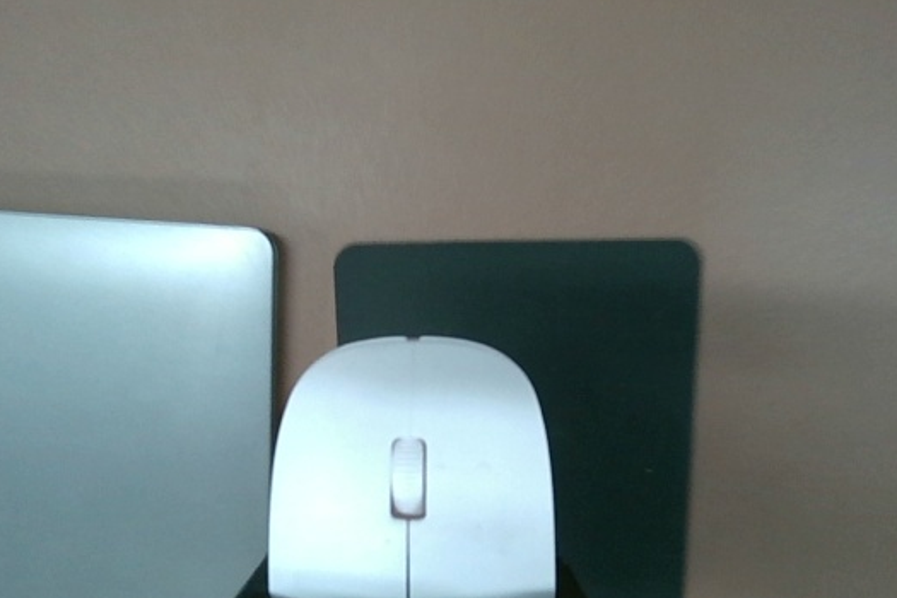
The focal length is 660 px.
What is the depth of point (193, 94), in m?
0.283
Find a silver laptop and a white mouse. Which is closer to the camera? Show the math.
Silver laptop: pixel (89, 354), depth ≈ 29.6 cm
White mouse: pixel (412, 542), depth ≈ 12.9 cm
Comparison: 12.9 < 29.6
Closer: white mouse
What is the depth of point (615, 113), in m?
0.283
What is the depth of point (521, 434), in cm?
13.6
